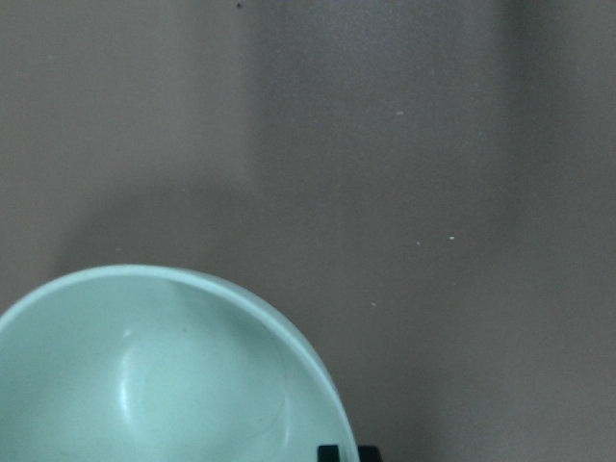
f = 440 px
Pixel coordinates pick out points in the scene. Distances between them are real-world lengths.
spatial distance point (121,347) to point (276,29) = 5.6 in
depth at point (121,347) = 7.1 in
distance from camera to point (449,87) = 6.7 in
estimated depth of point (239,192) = 7.3 in
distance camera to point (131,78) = 7.4 in
